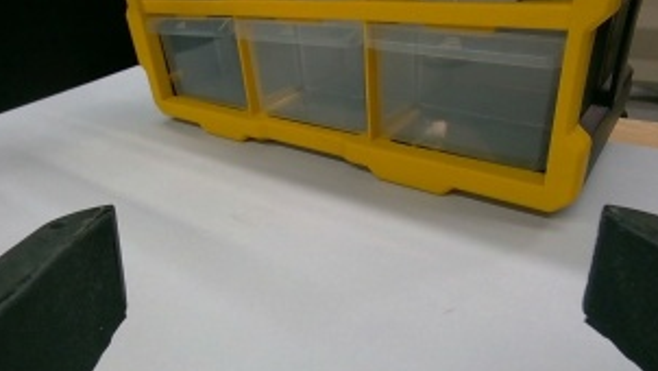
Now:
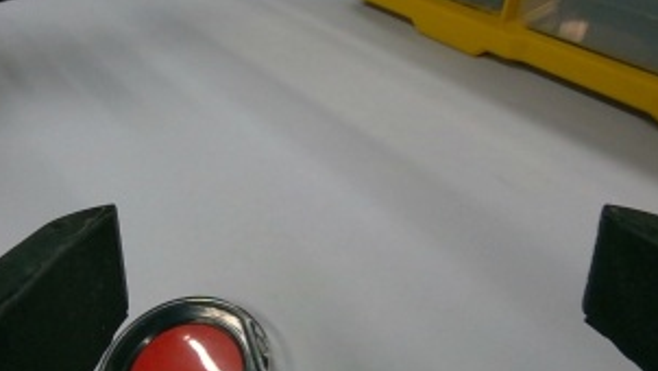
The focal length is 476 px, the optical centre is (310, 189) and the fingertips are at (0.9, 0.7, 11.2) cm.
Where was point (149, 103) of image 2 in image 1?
out of view
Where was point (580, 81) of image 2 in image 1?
[303, 144]
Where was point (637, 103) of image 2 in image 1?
[334, 152]
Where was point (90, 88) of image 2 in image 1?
out of view
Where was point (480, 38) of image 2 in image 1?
[241, 128]
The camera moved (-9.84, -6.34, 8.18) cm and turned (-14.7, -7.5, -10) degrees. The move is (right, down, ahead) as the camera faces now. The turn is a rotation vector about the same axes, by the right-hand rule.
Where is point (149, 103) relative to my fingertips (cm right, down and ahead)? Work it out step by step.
In image 1: out of view, so can't triangulate
Depth by eye ≈ 29.8 cm
Right of the camera = (x − centre x) × depth / focal length = (149 − 310) × 29.8 / 476 = -10.1 cm
Down from the camera = (y − centre y) × depth / focal length = (103 − 189) × 29.8 / 476 = -5.4 cm
From the fingertips = (right, down, depth) − fingertips = (-10.1, -5.4, 29.8) − (0.9, 0.7, 11.2) = (-11.0, -6.1, 18.6) cm
Between the fingers? no
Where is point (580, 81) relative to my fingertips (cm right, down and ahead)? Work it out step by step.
In image 1: (303, 144)
Lens distortion: small
With the camera's turn undone = (303, 144) rotated by (14.7, 7.5, 10) degrees = (387, 19)
Shift in x = 387 − 580 = -193 px
Pixels from centre = 387 − 310 = 77 px
Depth = (focal length × move right − pixels from centre × move ahead) / shift = (476 × (-9.84) − 77 × 8.18) / (-193) = (-4683.84 − 629.86) / (-193) = -5313.7 / (-193) = 27.5 cm
Right of the camera ≈ 15.8 cm
Down from the camera ≈ -6.3 cm
From the fingertips = (right, down, depth) − fingertips = (15.8, -6.3, 27.5) − (0.9, 0.7, 11.2) = (14.9, -7.0, 16.3) cm
Between the fingers? no
